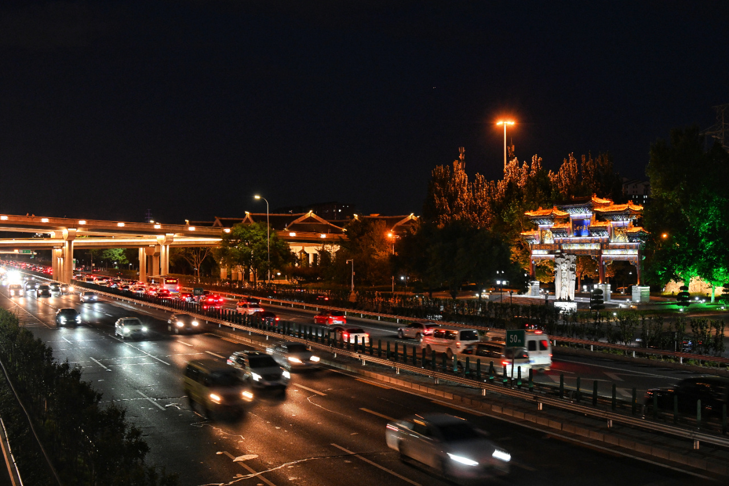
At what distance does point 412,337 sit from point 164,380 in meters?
17.0

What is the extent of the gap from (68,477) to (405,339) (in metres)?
27.0

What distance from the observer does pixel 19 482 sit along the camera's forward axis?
11.8m

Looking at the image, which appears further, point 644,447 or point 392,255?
point 392,255

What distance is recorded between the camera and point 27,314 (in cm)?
5212

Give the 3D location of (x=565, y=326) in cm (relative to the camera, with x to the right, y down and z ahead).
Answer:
(1151, 477, 3497)

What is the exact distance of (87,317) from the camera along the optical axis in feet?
164

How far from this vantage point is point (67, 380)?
14352 mm

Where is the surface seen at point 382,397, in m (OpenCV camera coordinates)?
(0.59, 5.12, 20.22)

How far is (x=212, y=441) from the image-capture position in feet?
49.4

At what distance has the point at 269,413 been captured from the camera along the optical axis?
17844mm

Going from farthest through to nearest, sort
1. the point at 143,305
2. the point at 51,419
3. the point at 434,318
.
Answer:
1. the point at 143,305
2. the point at 434,318
3. the point at 51,419

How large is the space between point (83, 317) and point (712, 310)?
50.5m

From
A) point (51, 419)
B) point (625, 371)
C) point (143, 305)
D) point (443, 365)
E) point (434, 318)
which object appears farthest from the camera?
point (143, 305)

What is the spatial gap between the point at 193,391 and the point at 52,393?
4216 mm

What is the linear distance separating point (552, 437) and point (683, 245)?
143ft

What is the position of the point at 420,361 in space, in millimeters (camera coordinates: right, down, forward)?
(2303, 4863, 25031)

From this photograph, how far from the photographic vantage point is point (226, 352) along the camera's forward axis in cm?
3041

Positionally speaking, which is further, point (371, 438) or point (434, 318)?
point (434, 318)

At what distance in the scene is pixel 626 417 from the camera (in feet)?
48.3

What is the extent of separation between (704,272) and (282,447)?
48304mm

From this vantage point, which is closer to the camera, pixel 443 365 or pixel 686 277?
pixel 443 365

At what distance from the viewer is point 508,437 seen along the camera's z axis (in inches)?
600
